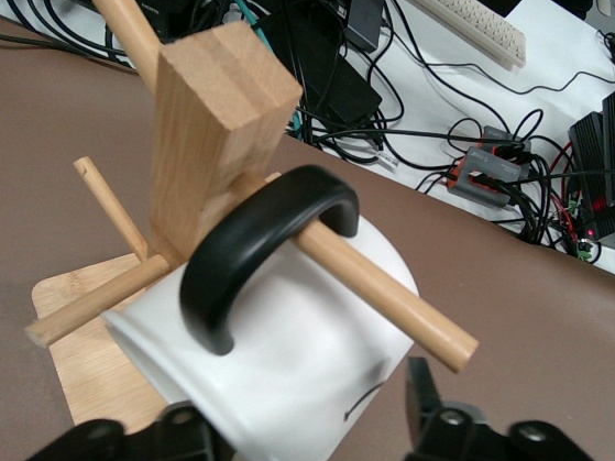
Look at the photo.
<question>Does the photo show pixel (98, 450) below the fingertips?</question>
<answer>yes</answer>
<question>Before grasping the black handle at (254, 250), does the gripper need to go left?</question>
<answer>yes</answer>
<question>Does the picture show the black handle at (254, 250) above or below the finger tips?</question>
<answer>above</answer>
